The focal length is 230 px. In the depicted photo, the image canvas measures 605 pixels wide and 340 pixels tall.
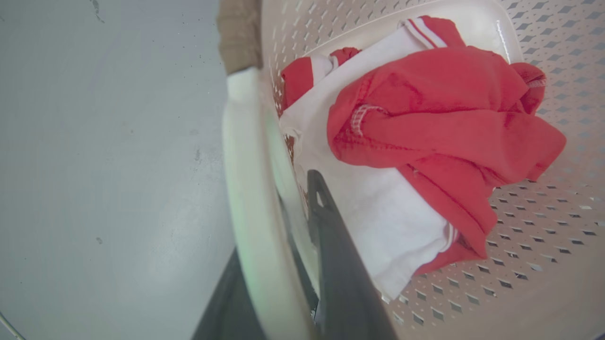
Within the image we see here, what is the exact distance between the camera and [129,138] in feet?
0.682

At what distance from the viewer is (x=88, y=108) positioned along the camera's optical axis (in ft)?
0.656

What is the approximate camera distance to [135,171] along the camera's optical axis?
0.214m

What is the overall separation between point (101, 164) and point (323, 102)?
0.677ft

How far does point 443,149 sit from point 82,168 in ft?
0.958

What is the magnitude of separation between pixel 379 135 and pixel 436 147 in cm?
3.3

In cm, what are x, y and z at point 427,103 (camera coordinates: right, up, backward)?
(7.5, 3.5, -13.8)

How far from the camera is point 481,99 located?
0.473 feet

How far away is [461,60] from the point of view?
0.143 m

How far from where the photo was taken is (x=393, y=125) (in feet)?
0.437

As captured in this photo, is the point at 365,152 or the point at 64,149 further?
the point at 64,149

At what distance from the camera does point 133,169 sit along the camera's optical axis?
213mm

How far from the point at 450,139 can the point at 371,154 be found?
46 mm

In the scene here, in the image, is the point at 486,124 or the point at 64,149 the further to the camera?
the point at 64,149

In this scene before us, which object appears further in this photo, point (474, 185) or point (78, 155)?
point (78, 155)

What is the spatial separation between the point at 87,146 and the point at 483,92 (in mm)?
316

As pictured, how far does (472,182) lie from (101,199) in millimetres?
305

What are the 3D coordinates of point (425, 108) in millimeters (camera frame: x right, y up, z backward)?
(75, 33, -140)

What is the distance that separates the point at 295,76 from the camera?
177 millimetres

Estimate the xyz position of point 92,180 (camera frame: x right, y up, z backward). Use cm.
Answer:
(-19.3, -1.7, -20.7)

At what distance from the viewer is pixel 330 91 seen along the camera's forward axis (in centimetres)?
16.4
